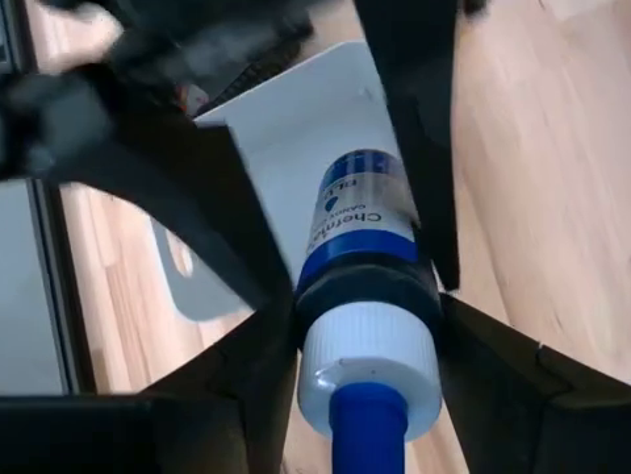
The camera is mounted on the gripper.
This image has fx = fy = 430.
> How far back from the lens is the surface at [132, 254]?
Looks like 0.417 metres.
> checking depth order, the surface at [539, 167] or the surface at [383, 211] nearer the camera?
The surface at [383, 211] is closer.
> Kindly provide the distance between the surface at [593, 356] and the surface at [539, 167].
I get 0.135 metres.
